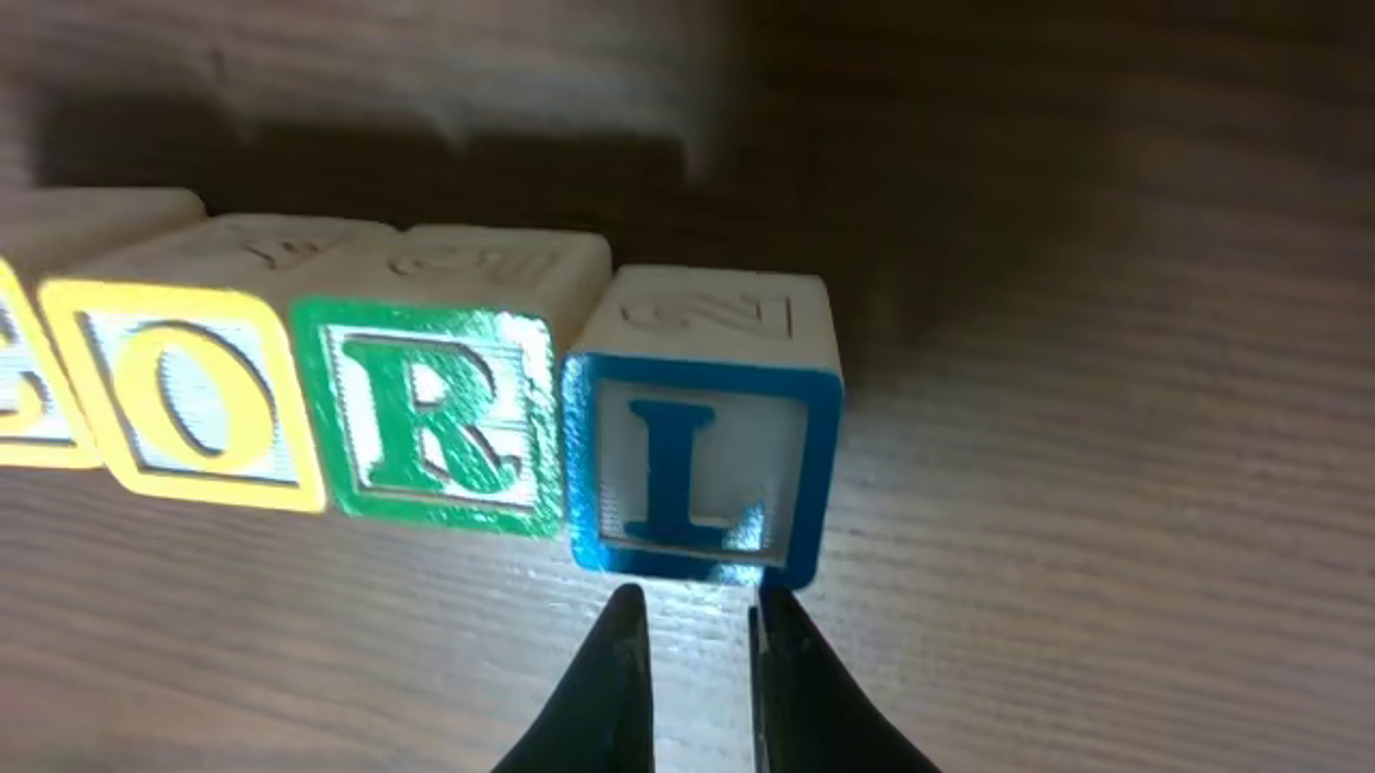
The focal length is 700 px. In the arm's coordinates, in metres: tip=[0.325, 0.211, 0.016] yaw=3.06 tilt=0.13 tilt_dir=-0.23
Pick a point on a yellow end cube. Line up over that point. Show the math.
Yellow end cube: pixel (33, 368)
Spot straight below the gripper: (700, 527)
Offset right in the picture ≈ -0.077 m
Offset up in the picture ≈ 0.038 m
Picture right, in the arm's axes = (cos(yaw), sin(yaw)) = (cos(3.06), sin(3.06)) = (-0.997, 0.082)
Picture up, in the arm's axes = (-sin(yaw), cos(yaw)) = (-0.082, -0.997)
Move = offset right × picture right + offset up × picture up = -0.077 × (-0.997, 0.082) + 0.038 × (-0.082, -0.997) = (0.074, -0.044) m
Goal = tip + move = (0.325, 0.211) + (0.074, -0.044) = (0.399, 0.167) m
Length of the move = √(0.074² + (-0.044)²) = 0.086 m
Already lined up (within 0.02 m)? 0.086 ≥ 0.02, so no
